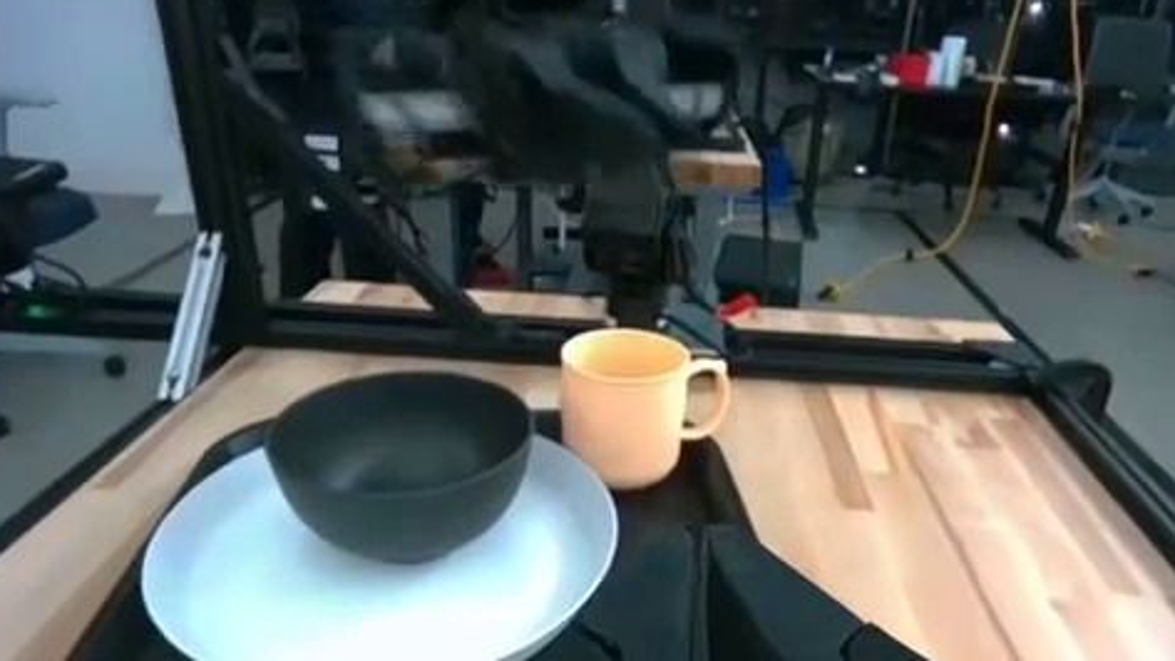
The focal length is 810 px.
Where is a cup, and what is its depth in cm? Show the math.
Location: (629, 411)
Endpoints: (644, 331), (644, 488)
Span in pixels = 488 - 331 = 157 px
Physical span ~ 10.9 cm
Depth = focal length * physical span / span in pixels = 810 * 10.9 / 157 = 56.2 cm
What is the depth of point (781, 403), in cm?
69.8
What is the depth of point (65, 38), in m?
3.484
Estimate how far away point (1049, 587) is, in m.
0.496
